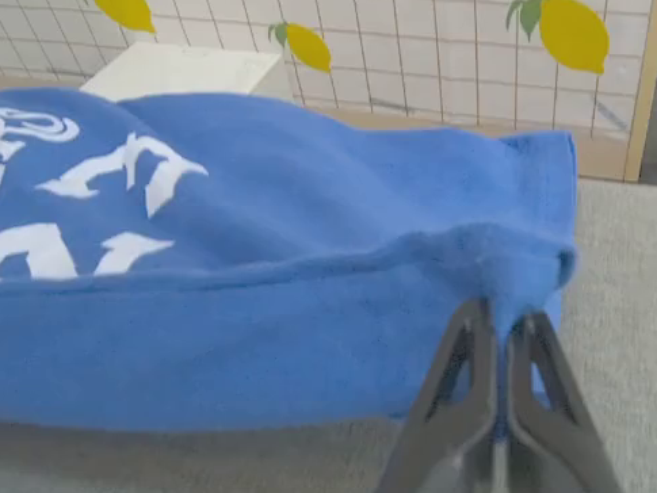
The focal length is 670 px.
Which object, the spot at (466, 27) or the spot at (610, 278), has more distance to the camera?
the spot at (466, 27)
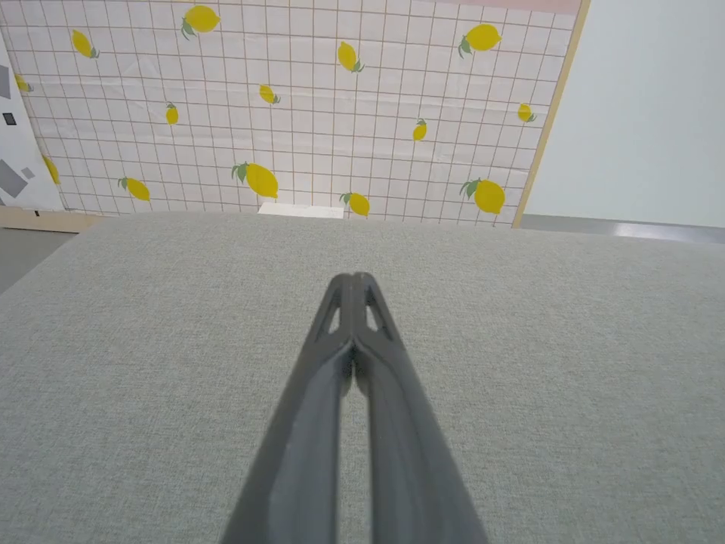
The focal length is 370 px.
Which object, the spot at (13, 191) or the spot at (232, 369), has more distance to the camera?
the spot at (13, 191)
